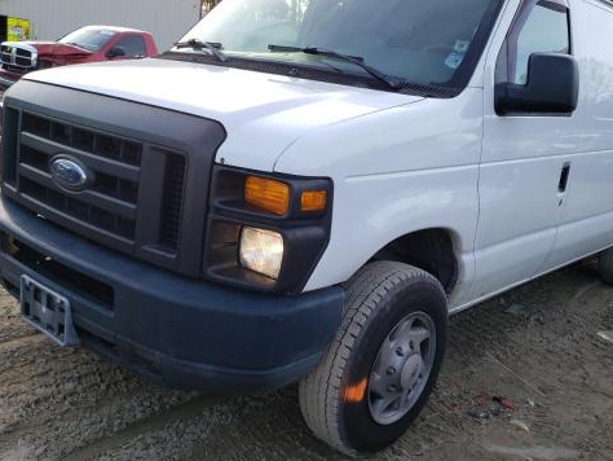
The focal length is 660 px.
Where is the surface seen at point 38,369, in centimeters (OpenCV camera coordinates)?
(-133, 69, 336)

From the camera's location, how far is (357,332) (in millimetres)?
2573

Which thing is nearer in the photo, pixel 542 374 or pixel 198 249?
pixel 198 249

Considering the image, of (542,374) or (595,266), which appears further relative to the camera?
(595,266)

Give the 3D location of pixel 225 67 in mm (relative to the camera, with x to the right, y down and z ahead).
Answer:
(-390, -786, 3211)

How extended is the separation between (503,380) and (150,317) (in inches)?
92.2

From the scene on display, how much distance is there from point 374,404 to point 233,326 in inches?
36.9

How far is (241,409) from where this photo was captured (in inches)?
126

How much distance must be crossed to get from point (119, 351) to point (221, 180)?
78 centimetres

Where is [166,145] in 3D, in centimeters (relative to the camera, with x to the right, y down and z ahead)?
(-48, -29, 230)

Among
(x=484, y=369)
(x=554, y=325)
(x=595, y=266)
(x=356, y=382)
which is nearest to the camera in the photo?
(x=356, y=382)

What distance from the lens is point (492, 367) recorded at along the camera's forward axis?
396cm

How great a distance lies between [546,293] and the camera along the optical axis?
18.1 feet

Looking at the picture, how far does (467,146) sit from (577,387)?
5.95 ft

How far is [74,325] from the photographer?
2.59m

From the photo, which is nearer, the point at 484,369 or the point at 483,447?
the point at 483,447

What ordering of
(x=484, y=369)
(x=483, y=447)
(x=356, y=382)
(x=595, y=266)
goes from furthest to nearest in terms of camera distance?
(x=595, y=266)
(x=484, y=369)
(x=483, y=447)
(x=356, y=382)

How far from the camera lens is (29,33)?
104ft

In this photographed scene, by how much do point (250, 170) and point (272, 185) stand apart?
9 cm

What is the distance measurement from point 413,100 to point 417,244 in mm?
750

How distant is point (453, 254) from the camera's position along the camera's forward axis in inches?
124

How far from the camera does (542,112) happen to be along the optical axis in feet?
10.5

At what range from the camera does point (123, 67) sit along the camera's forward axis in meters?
3.14
